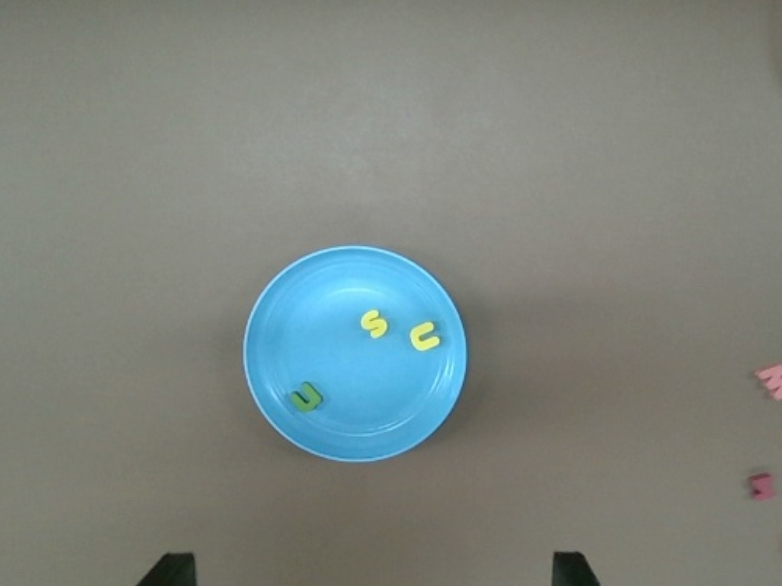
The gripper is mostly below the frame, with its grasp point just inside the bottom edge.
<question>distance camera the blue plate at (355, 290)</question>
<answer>The camera sees the blue plate at a depth of 54.7 cm.</answer>
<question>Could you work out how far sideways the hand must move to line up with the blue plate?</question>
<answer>Compared with the fingertips, the blue plate sits off to the side by 4.3 cm to the left.</answer>
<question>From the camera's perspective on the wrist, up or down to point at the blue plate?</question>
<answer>To face the blue plate head-on, the arm should shift in its camera frame up.</answer>
